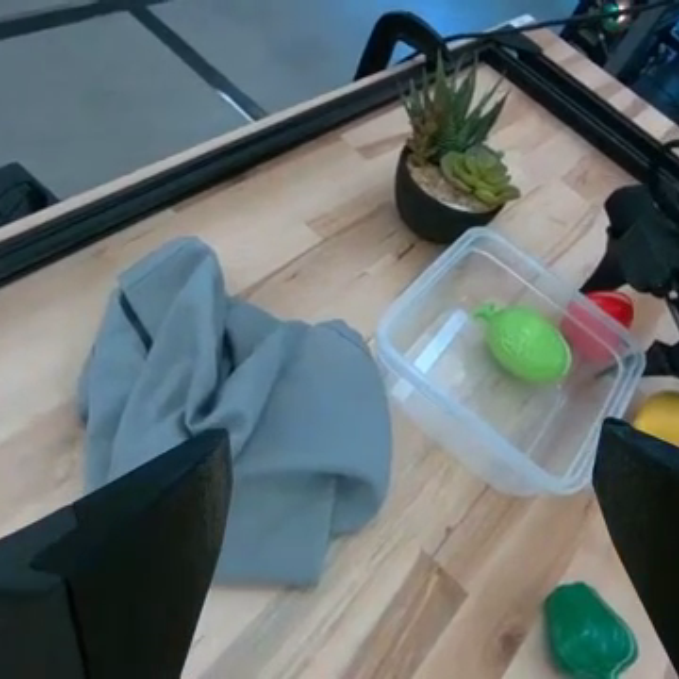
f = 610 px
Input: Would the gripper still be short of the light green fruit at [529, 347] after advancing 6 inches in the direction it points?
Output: yes
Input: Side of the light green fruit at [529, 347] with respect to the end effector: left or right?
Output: right
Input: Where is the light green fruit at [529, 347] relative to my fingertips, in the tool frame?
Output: 4.9 inches to the right, 4.2 inches down, 13.6 inches forward
